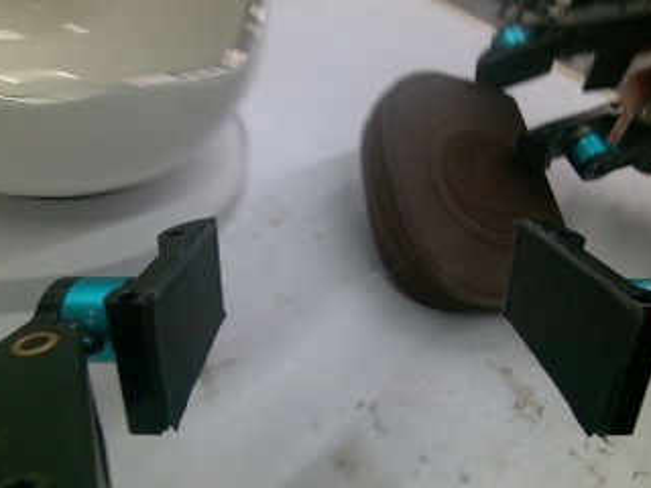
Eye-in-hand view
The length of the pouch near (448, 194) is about 10.9 cm.
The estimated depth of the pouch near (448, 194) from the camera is 18.2 cm.
